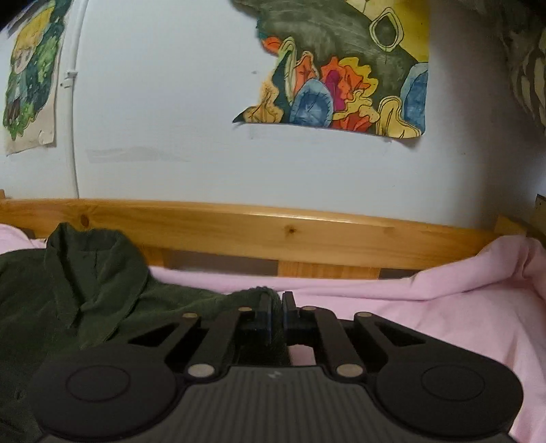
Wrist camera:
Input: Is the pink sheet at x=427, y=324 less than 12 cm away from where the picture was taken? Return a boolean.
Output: False
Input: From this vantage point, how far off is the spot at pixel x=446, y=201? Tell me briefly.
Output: Its depth is about 30.6 cm.
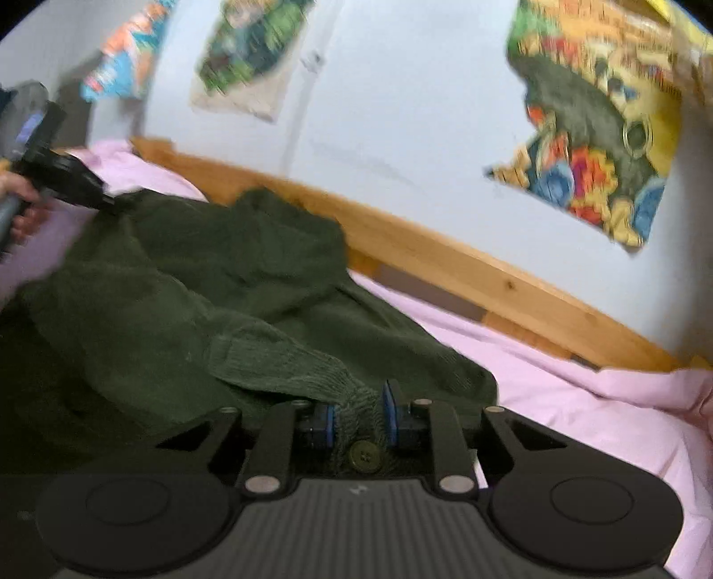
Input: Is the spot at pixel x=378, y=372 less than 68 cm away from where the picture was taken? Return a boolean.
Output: True
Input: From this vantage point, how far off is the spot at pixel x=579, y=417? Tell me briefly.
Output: Its depth is about 26.8 cm.
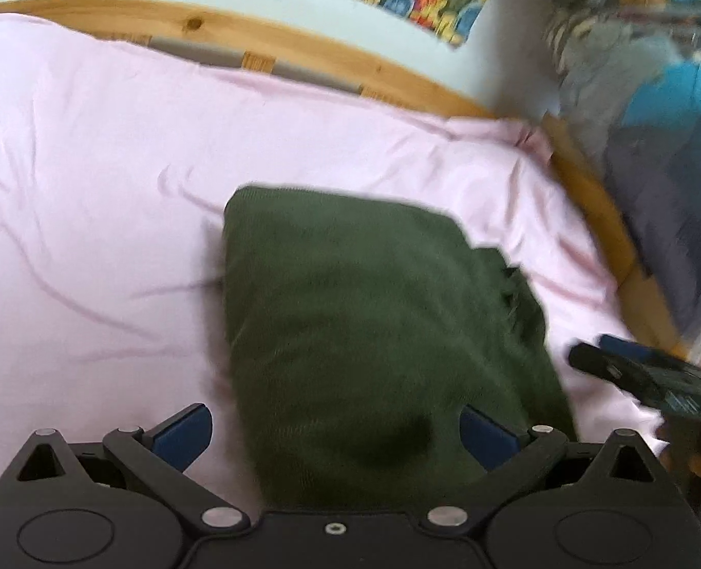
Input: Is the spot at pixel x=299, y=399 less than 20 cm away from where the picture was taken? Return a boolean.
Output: True
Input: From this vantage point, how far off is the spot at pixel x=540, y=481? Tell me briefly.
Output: Its depth is about 7.0 cm.
